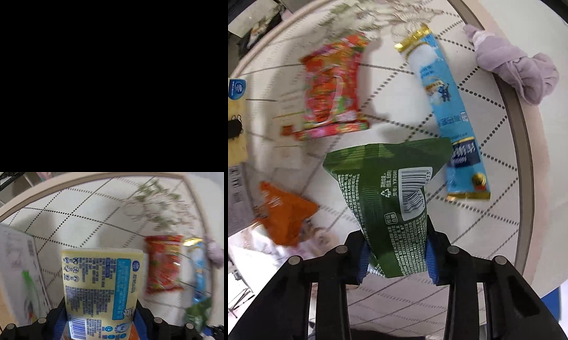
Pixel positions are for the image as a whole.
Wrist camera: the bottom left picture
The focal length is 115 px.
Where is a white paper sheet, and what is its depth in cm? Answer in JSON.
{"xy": [11, 260], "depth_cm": 11.6}
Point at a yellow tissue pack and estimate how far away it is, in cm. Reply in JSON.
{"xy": [98, 295], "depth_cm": 8.9}
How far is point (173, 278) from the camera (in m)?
0.17
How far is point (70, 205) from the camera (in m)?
0.18
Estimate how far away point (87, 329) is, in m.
0.10
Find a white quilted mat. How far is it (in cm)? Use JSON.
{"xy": [79, 227], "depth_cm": 18.6}
